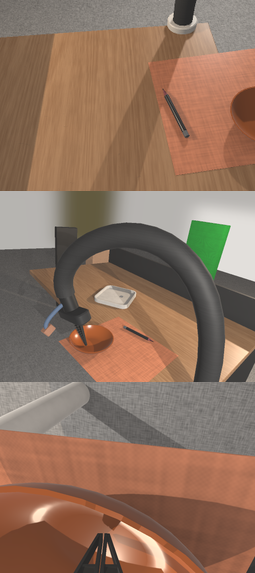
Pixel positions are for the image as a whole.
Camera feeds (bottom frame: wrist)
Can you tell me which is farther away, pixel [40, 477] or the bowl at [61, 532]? bowl at [61, 532]
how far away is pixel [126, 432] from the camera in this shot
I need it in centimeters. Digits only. 88.5
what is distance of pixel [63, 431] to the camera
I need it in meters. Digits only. 0.969
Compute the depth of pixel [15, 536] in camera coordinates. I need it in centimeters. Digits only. 15.1
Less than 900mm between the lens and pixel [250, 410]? yes
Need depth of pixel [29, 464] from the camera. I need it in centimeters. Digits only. 12.7
